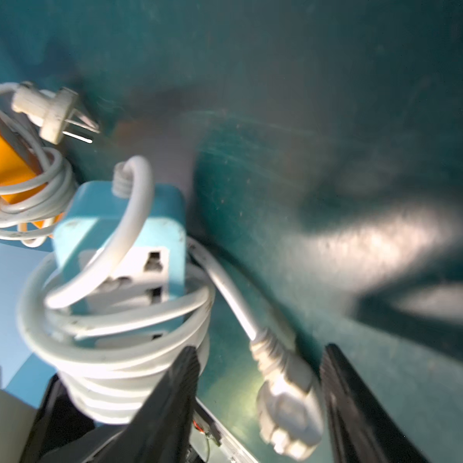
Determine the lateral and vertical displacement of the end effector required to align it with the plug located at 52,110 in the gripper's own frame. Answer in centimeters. left by 11.9 / up by 7.3
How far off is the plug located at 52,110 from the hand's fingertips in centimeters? 17.1
